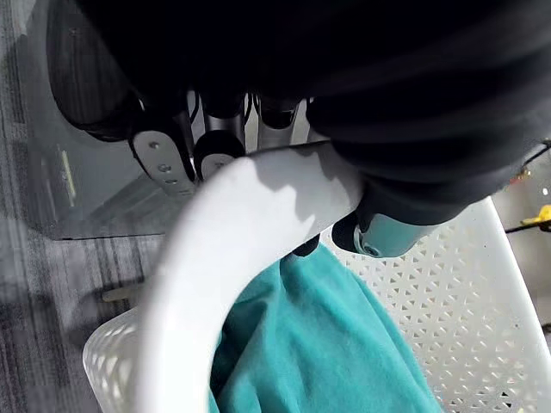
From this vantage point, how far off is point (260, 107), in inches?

It's roughly 3.4 in from the lens.

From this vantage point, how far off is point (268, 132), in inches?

It's roughly 3.7 in from the lens.

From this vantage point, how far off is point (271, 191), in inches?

It's roughly 2.5 in from the lens.

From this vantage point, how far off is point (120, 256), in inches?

It's roughly 24.6 in from the lens.

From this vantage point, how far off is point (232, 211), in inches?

It's roughly 2.4 in from the lens.

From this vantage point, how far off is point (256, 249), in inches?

It's roughly 2.5 in from the lens.

